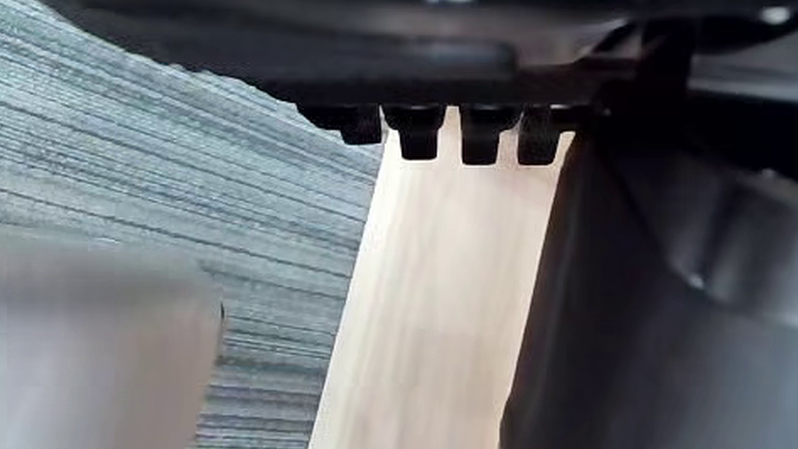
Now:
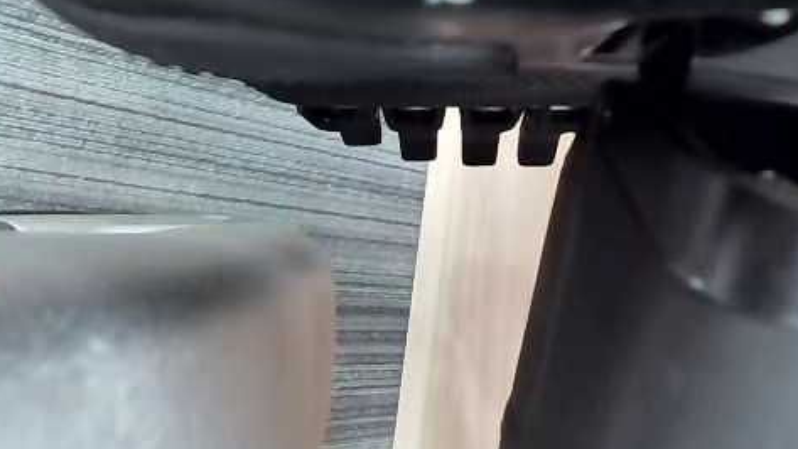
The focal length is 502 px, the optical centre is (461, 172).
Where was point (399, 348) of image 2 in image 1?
[308, 416]
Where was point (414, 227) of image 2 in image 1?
[344, 278]
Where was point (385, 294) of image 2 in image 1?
[301, 351]
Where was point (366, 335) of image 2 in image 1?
[274, 396]
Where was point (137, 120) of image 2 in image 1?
[48, 127]
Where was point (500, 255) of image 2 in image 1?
[432, 317]
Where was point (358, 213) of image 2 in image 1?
[284, 257]
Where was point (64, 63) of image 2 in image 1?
out of view
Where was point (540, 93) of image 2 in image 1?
on the gripper
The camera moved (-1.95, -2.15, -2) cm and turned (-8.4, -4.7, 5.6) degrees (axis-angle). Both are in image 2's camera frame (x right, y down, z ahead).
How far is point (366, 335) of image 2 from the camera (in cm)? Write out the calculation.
Same point in image 1: (274, 396)
Lens distortion: small
With the camera's turn undone = (274, 396) rotated by (8.4, 4.7, -5.6) degrees = (345, 322)
Parallax in x = 345 - 366 = -21 px
Pixels from centre = 345 - 461 = -116 px
Depth = (focal length · move right - pixels from centre · move ahead) / parallax = (502 · (-1.95) - (-116) · (-2)) / (-21) = (-978.9 - 232) / (-21) = -1210.9 / (-21) = 57.7 cm
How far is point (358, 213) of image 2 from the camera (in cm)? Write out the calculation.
Same point in image 1: (284, 257)
Lens distortion: small
With the camera's turn undone = (284, 257) rotated by (8.4, 4.7, -5.6) degrees = (337, 196)
Parallax in x = 337 - 358 = -21 px
Pixels from centre = 337 - 461 = -124 px
Depth = (focal length · move right - pixels from centre · move ahead) / parallax = (502 · (-1.95) - (-124) · (-2)) / (-21) = (-978.9 - 248) / (-21) = -1226.9 / (-21) = 58.4 cm
